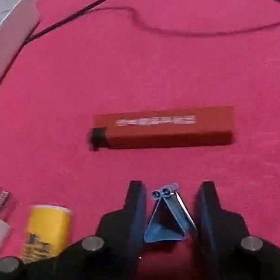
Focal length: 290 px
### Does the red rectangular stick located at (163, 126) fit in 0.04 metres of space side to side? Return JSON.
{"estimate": true}

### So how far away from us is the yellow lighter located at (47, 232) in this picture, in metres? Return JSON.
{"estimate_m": 0.117}

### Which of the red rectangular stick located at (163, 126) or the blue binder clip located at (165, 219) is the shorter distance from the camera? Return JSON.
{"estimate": "blue binder clip"}

